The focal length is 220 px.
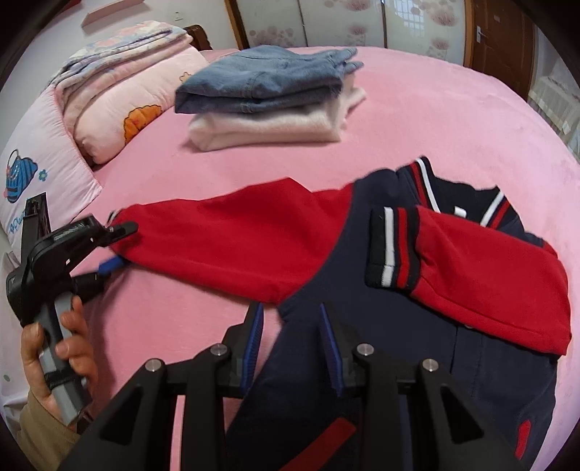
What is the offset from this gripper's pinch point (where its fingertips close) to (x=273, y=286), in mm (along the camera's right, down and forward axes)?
(-14, -8, 38)

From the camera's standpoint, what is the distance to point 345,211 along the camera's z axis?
0.20 m

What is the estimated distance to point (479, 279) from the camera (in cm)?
13.2

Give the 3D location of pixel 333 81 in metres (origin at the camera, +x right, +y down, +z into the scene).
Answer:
(0.053, -0.209, 0.215)

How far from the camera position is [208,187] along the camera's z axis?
0.27 metres

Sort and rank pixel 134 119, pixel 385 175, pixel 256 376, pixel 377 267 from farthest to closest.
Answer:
pixel 134 119 → pixel 385 175 → pixel 377 267 → pixel 256 376

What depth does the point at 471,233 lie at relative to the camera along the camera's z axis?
6.05 inches

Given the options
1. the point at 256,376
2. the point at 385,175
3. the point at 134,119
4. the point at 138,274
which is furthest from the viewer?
the point at 134,119

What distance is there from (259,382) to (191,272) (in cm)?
11.4

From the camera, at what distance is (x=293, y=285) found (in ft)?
0.55

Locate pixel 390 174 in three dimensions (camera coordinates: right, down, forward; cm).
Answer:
(9.4, -7.1, 18.7)

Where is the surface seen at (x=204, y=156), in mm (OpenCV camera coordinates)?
(-142, -154, 325)

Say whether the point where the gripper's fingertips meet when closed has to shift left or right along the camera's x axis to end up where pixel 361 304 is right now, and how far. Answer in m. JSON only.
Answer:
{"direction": "right", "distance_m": 0.050}

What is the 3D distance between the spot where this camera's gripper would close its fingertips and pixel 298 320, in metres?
0.03

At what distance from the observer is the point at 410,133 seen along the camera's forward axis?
0.27 m

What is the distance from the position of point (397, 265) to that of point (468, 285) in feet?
0.21

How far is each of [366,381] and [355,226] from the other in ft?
0.45

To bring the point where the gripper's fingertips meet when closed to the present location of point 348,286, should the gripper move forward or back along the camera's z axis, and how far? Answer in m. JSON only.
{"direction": "forward", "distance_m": 0.031}

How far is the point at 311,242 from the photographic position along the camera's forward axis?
0.612 ft

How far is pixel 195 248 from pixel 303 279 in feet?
0.37

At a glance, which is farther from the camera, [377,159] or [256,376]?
[377,159]

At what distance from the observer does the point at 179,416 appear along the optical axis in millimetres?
126

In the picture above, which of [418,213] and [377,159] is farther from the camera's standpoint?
[377,159]

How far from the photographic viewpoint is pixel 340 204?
202mm

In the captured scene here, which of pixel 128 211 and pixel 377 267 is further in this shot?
pixel 128 211

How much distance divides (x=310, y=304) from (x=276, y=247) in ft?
0.19

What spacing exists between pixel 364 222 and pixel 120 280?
27.8 centimetres
